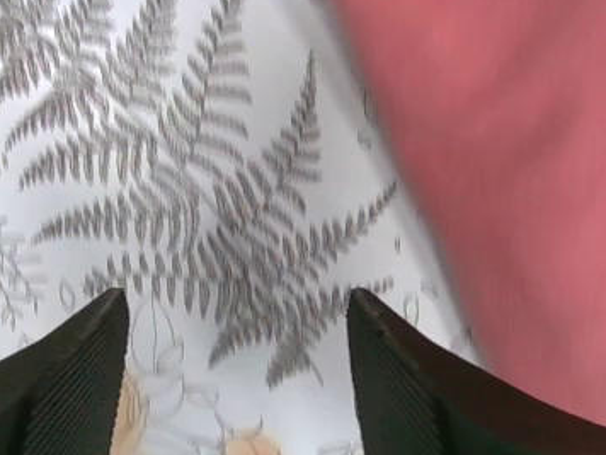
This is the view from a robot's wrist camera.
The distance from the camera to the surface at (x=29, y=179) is 20.0 cm.
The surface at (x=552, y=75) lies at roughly 16.8 cm from the camera.
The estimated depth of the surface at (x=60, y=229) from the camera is 20.2 cm.
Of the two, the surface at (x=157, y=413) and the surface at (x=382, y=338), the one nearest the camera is the surface at (x=382, y=338).
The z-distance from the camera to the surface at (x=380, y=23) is 16.4 cm.
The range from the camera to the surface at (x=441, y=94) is 16.8 cm.
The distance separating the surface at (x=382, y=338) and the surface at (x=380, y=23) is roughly 8.5 cm.
